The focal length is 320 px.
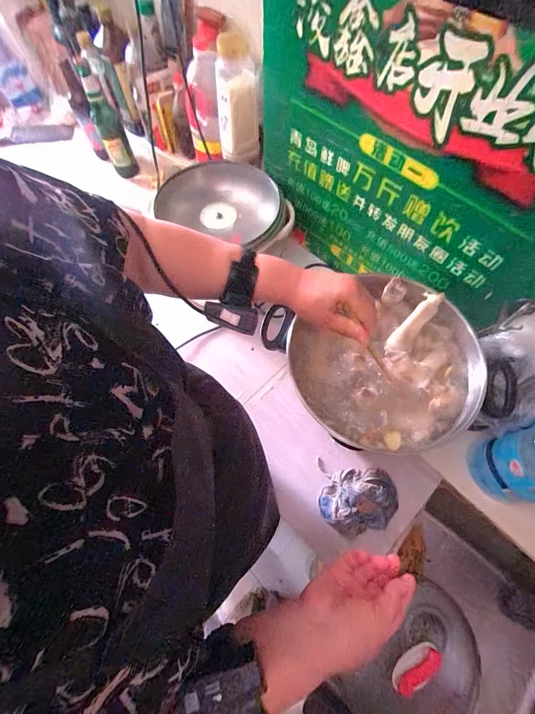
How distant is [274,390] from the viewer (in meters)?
0.70

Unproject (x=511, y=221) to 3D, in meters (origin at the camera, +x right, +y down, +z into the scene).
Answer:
(0.354, -0.196, 0.459)

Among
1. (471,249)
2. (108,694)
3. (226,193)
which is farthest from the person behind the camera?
(226,193)

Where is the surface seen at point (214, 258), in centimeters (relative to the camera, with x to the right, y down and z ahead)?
(-6.7, -12.4, 40.0)

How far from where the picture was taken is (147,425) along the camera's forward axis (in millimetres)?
247

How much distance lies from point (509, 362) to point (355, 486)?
34.7 cm

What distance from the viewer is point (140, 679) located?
201 millimetres

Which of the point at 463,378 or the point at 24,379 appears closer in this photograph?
the point at 24,379

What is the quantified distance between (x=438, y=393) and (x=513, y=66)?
420 mm

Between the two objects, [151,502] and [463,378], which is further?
[463,378]

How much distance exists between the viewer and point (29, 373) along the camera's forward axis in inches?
7.68

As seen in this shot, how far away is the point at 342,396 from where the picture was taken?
1.756 feet

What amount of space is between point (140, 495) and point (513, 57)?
0.56m

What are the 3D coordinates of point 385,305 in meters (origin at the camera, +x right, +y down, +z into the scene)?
(0.221, -0.097, 0.594)

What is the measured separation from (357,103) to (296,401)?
0.54 m

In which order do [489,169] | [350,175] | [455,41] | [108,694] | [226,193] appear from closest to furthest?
1. [108,694]
2. [455,41]
3. [489,169]
4. [350,175]
5. [226,193]

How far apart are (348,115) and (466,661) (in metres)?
1.18

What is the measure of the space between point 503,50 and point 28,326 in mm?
530

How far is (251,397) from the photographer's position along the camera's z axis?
700 mm

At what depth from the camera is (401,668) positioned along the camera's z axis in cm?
69.5

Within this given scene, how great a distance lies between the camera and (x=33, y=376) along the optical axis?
0.20m

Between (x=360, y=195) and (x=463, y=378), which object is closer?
(x=463, y=378)

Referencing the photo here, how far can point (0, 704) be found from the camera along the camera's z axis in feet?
0.44
